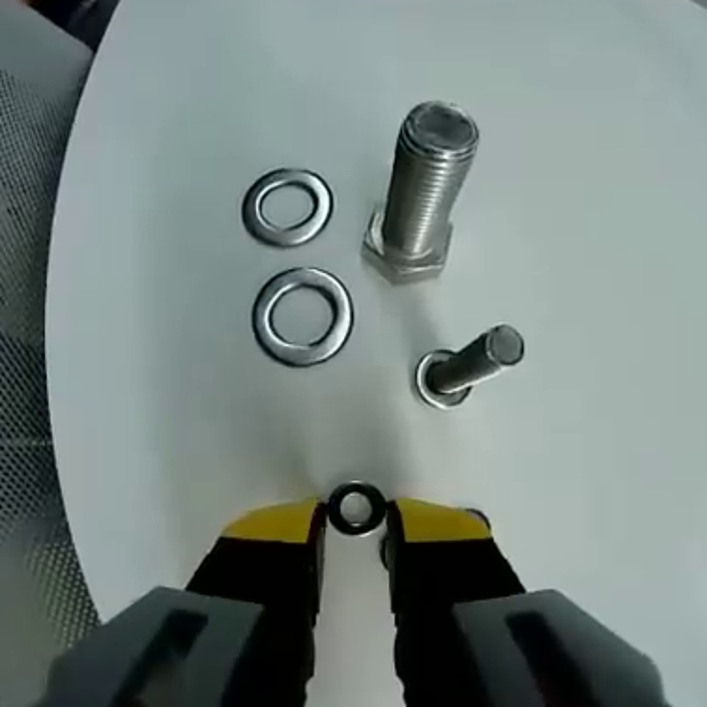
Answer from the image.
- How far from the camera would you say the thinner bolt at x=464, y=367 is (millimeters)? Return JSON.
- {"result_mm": 94}
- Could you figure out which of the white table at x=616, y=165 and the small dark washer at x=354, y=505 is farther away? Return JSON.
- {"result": "white table"}
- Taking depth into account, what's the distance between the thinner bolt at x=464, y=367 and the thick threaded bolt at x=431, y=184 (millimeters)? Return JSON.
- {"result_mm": 46}
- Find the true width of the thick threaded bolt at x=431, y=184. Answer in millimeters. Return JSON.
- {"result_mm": 18}
